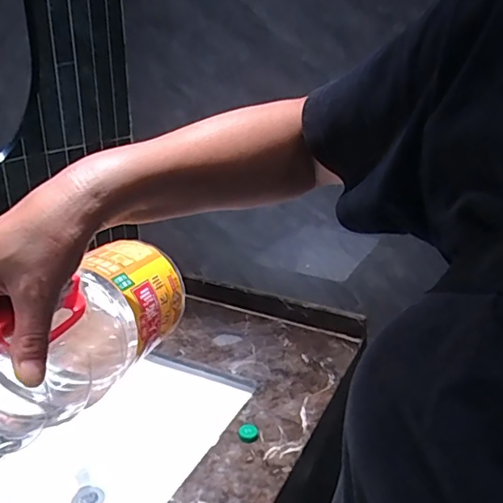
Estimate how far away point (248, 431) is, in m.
0.723
